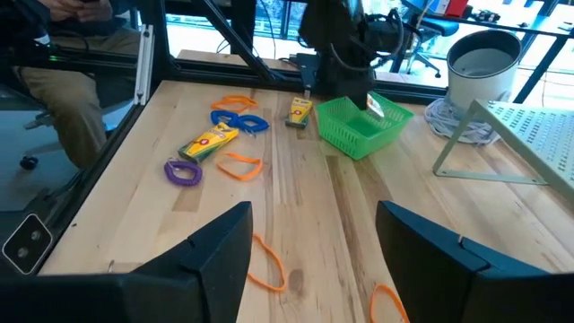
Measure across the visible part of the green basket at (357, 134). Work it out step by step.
True size ≈ 12.5 cm
Edge pixels: (331, 100), (390, 141)
Size in pixels = √((390 − 331)² + (141 − 100)²) = 72 px
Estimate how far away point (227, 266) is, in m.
0.07
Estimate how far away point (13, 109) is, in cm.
113.6
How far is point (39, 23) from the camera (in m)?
0.55
